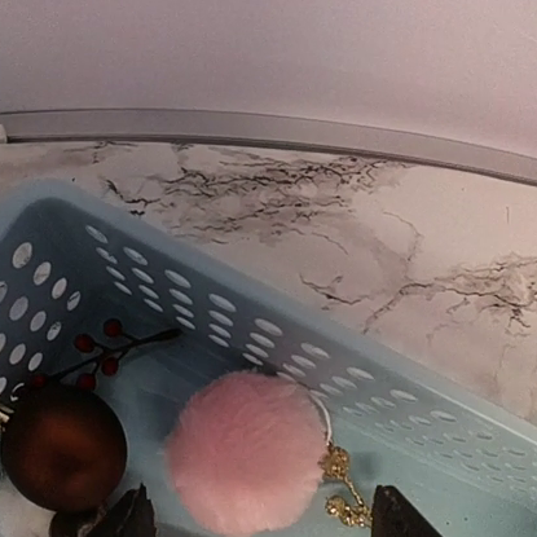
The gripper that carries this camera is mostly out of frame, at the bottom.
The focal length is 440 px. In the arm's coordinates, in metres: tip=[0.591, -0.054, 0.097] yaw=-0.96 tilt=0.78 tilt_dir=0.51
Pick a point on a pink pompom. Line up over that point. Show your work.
Pink pompom: at (245, 447)
Spot straight below the gripper: (251, 490)
Error right in the picture ≈ -0.002 m
Error up in the picture ≈ 0.015 m
Picture right, in the arm's axes = (cos(yaw), sin(yaw)) = (cos(-0.96), sin(-0.96)) = (0.574, -0.819)
Picture up, in the arm's axes = (-sin(yaw), cos(yaw)) = (0.819, 0.574)
Move = error right · picture right + error up · picture up = -0.002 · (0.574, -0.819) + 0.015 · (0.819, 0.574) = (0.011, 0.010) m
New position = tip + move = (0.591, -0.054) + (0.011, 0.010) = (0.602, -0.044) m
Distance to move = √(0.011² + 0.010²) = 0.015 m
Lined up already (within 0.02 m)? 0.015 < 0.02, so yes
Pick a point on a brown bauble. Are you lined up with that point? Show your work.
Brown bauble: at (64, 438)
Spot straight below the gripper: (251, 490)
Error right in the picture ≈ -0.063 m
Error up in the picture ≈ 0.015 m
Picture right, in the arm's axes = (cos(yaw), sin(yaw)) = (cos(-0.96), sin(-0.96)) = (0.574, -0.819)
Picture up, in the arm's axes = (-sin(yaw), cos(yaw)) = (0.819, 0.574)
Move = error right · picture right + error up · picture up = -0.063 · (0.574, -0.819) + 0.015 · (0.819, 0.574) = (-0.024, 0.060) m
New position = tip + move = (0.591, -0.054) + (-0.024, 0.060) = (0.567, 0.006) m
Distance to move = √((-0.024)² + 0.060²) = 0.065 m
Lined up (within 0.02 m)? 0.065 ≥ 0.02, so no
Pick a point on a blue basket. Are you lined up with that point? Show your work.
Blue basket: at (56, 263)
Spot straight below the gripper: (251, 490)
Error right in the picture ≈ -0.069 m
Error up in the picture ≈ 0.074 m
Picture right, in the arm's axes = (cos(yaw), sin(yaw)) = (cos(-0.96), sin(-0.96)) = (0.574, -0.819)
Picture up, in the arm's axes = (-sin(yaw), cos(yaw)) = (0.819, 0.574)
Move = error right · picture right + error up · picture up = -0.069 · (0.574, -0.819) + 0.074 · (0.819, 0.574) = (0.021, 0.099) m
New position = tip + move = (0.591, -0.054) + (0.021, 0.099) = (0.612, 0.045) m
Distance to move = √(0.021² + 0.099²) = 0.101 m
Lined up (within 0.02 m)? 0.101 ≥ 0.02, so no
